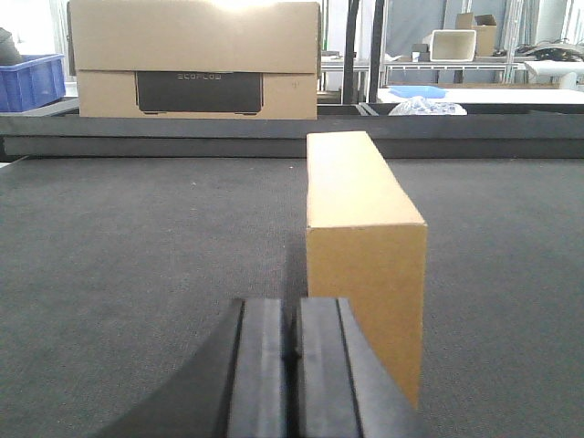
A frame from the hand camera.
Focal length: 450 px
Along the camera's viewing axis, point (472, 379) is 33.1 cm out.
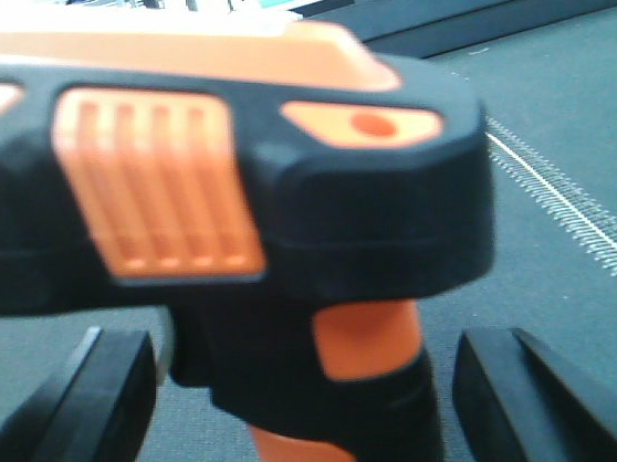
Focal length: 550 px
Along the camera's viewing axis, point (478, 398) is 10.9 cm out.
